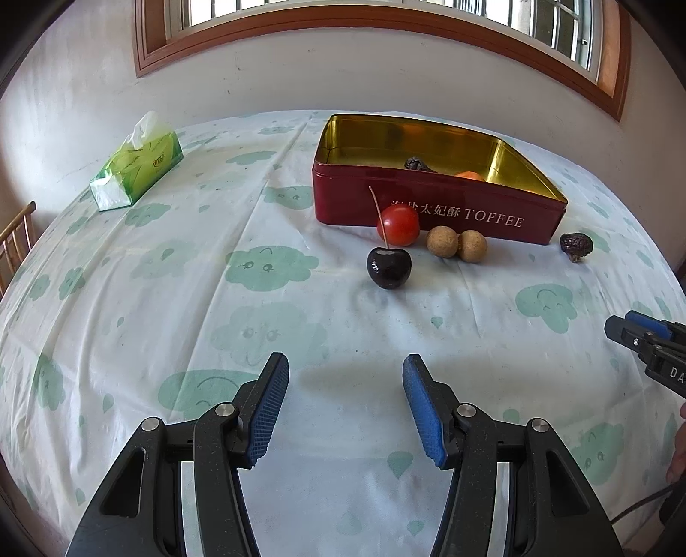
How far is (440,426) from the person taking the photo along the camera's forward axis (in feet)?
0.223

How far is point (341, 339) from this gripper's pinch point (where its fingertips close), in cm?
1.4

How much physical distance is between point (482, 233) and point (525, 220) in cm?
4.4

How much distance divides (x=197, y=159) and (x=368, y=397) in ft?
1.314

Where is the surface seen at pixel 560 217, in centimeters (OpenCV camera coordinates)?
(20.0, -6.7, 17.6)

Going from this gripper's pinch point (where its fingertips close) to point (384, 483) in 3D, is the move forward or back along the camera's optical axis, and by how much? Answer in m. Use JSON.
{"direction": "back", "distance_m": 0.037}

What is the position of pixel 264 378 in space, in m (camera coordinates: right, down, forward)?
(-0.031, 0.034, 0.094)

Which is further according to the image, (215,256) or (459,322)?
(215,256)

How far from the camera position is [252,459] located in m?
0.062

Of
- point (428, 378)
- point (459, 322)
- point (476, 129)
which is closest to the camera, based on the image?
point (428, 378)

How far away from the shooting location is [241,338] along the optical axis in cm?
14.1

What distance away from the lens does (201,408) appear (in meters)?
0.112

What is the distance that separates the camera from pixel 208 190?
250mm

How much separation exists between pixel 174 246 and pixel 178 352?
107mm

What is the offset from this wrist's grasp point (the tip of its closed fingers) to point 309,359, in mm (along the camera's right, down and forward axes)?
(-18, 2, 4)

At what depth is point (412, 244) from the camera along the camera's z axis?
19.4 cm

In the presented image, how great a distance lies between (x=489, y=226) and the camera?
0.197 m

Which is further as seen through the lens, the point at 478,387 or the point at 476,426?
the point at 478,387

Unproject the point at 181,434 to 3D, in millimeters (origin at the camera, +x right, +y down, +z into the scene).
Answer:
(-53, 47, 64)

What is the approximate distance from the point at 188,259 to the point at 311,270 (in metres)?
0.102

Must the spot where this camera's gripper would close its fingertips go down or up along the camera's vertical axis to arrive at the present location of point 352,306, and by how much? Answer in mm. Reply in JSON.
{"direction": "up", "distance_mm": 25}

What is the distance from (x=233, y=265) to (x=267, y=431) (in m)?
0.127

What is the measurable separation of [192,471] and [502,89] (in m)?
0.861

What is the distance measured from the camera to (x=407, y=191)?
0.591ft

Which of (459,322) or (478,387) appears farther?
(459,322)

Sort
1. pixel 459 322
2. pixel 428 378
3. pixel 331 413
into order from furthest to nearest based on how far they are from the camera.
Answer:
pixel 459 322
pixel 331 413
pixel 428 378

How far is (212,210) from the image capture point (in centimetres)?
22.3
